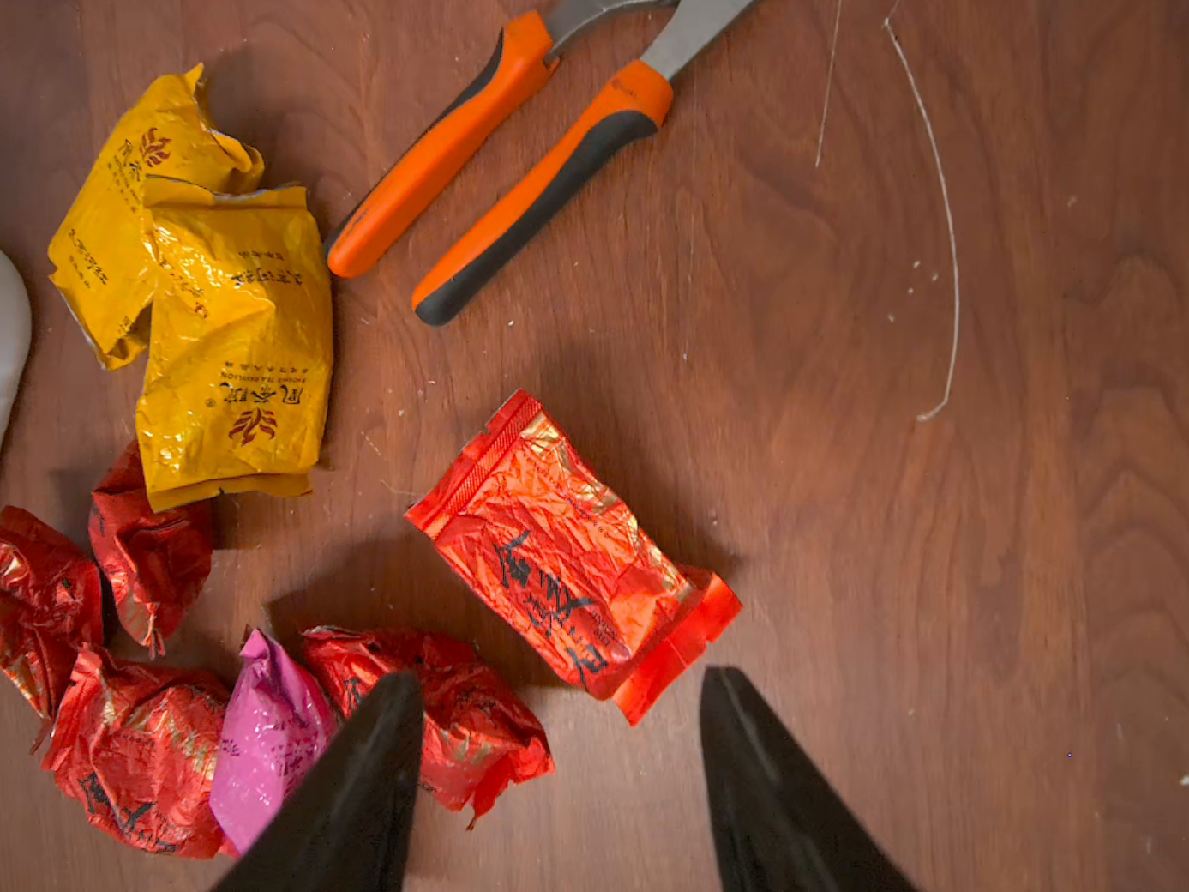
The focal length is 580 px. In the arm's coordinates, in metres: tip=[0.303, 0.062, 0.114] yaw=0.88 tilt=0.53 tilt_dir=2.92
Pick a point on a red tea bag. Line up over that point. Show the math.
Red tea bag: at (537, 535)
Where the gripper would land: (638, 565)
Offset right in the picture ~ -0.030 m
Offset up in the picture ~ 0.006 m
Picture right, in the arm's axes = (cos(yaw), sin(yaw)) = (cos(0.88), sin(0.88)) = (0.637, 0.771)
Picture up, in the arm's axes = (-sin(yaw), cos(yaw)) = (-0.771, 0.637)
Move = offset right * picture right + offset up * picture up = -0.030 * (0.637, 0.771) + 0.006 * (-0.771, 0.637) = (-0.024, -0.019) m
Target = tip + move = (0.303, 0.062) + (-0.024, -0.019) = (0.279, 0.043) m
Length of the move = sqrt((-0.024)**2 + (-0.019)**2) = 0.031 m
Already lined up (within 0.02 m)? 0.031 >= 0.02, so no
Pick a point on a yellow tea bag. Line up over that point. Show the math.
Yellow tea bag: at (235, 396)
Where the gripper would land: (638, 565)
Offset right in the picture ~ -0.133 m
Offset up in the picture ~ 0.045 m
Picture right, in the arm's axes = (cos(yaw), sin(yaw)) = (cos(0.88), sin(0.88)) = (0.637, 0.771)
Picture up, in the arm's axes = (-sin(yaw), cos(yaw)) = (-0.771, 0.637)
Move = offset right * picture right + offset up * picture up = -0.133 * (0.637, 0.771) + 0.045 * (-0.771, 0.637) = (-0.119, -0.074) m
Target = tip + move = (0.303, 0.062) + (-0.119, -0.074) = (0.184, -0.012) m
Length of the move = sqrt((-0.119)**2 + (-0.074)**2) = 0.140 m
Already lined up (within 0.02 m)? 0.140 >= 0.02, so no
